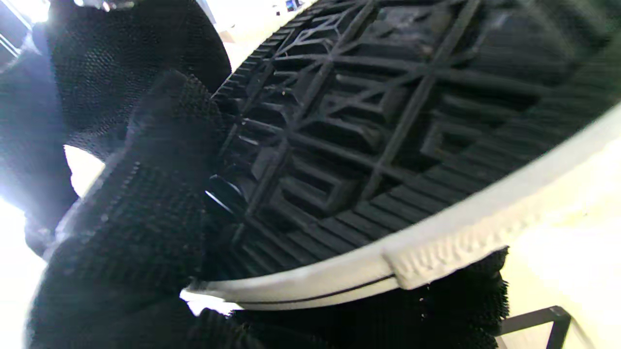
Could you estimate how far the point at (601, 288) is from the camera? 217 mm
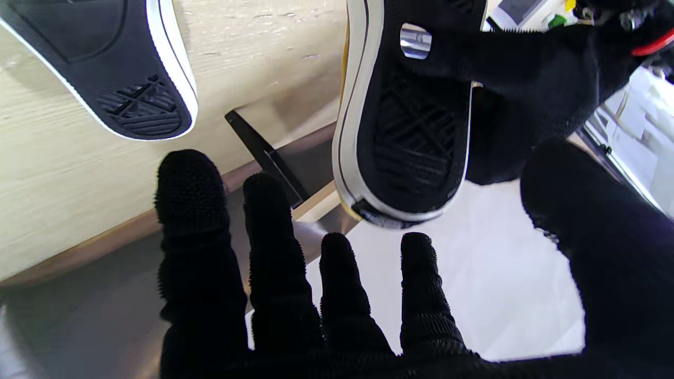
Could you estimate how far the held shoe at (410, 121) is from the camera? 134 mm
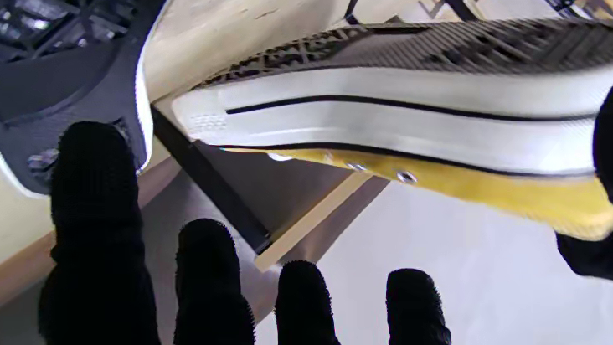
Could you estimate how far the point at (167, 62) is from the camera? 331 mm
